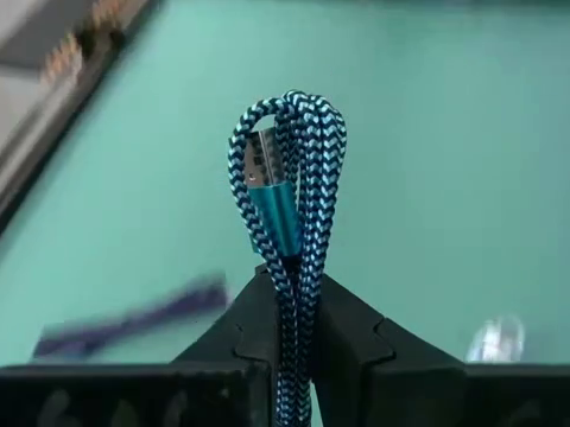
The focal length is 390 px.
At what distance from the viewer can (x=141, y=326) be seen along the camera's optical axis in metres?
0.31

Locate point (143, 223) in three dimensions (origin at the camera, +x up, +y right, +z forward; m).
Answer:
(-0.010, -0.140, 0.369)

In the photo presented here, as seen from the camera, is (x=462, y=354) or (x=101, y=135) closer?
(x=462, y=354)

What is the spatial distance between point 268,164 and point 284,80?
397 mm

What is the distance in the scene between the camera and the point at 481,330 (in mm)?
285

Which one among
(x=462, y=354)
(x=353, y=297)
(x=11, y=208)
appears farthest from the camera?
(x=11, y=208)

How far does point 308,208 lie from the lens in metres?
0.09

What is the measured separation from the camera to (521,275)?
0.990 feet

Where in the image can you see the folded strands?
(290, 304)

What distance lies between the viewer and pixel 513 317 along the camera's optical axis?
0.29 meters

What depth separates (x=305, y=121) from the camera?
3.33 inches

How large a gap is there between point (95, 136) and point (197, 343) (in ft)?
1.48

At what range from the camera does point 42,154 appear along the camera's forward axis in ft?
1.43

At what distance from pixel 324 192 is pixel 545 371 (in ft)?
0.18

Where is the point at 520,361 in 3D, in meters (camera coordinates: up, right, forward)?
(-0.103, 0.163, 0.276)

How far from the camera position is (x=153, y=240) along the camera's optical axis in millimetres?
357

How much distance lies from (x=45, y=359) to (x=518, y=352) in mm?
356

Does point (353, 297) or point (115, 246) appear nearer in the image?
point (353, 297)
